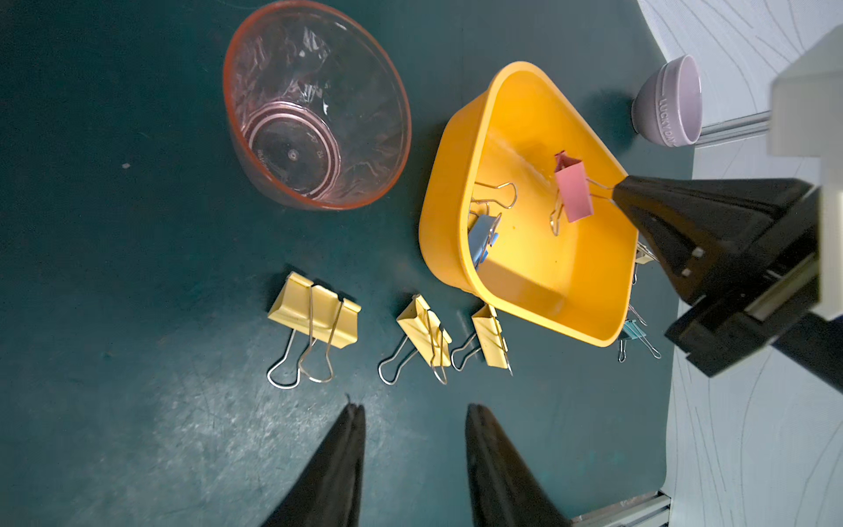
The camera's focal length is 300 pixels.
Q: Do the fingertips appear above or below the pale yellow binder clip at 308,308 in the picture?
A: The fingertips appear below the pale yellow binder clip at 308,308 in the picture.
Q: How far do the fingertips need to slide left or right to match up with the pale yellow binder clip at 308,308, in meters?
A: The arm's lateral step to align the jaws with the pale yellow binder clip at 308,308 is 0.063 m to the left.
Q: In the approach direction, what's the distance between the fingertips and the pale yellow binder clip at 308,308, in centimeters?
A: The remaining forward travel before the fingers are even with the pale yellow binder clip at 308,308 is 7.9 cm.
